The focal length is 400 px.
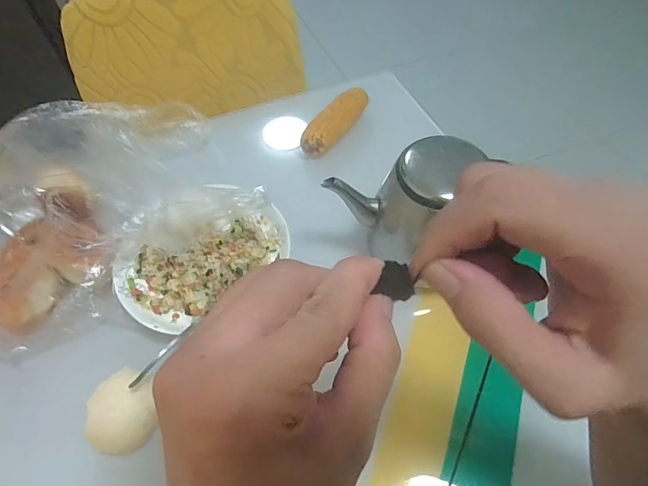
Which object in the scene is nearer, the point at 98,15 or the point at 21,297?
the point at 21,297

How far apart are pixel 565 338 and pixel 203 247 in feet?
1.30

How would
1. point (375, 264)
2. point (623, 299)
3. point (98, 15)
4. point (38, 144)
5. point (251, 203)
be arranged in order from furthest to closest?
point (98, 15) → point (38, 144) → point (251, 203) → point (375, 264) → point (623, 299)

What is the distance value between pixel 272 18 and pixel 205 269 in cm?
44.8

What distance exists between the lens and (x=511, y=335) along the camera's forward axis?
5.48 inches

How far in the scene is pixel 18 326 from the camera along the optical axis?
417 mm

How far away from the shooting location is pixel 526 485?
38.0cm

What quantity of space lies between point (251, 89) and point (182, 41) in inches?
5.18

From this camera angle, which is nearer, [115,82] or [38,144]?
[38,144]

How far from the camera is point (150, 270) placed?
462mm

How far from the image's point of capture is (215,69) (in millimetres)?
684

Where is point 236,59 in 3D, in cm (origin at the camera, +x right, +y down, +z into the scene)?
(-15.1, -31.6, 68.5)

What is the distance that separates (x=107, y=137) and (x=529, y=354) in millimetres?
454

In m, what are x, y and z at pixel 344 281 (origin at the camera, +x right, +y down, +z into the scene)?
(0.008, 0.015, 0.154)

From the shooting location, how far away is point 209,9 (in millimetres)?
637

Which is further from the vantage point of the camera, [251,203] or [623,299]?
[251,203]

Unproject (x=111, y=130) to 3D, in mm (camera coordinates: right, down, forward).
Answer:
(-229, -122, 430)

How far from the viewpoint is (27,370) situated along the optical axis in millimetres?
442

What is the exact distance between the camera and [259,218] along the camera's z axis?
1.669 ft

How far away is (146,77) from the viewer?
668mm

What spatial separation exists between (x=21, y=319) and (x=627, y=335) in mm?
506

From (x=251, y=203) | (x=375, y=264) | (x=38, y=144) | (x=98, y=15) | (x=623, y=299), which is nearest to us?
(x=623, y=299)

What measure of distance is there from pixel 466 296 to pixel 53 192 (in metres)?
0.45
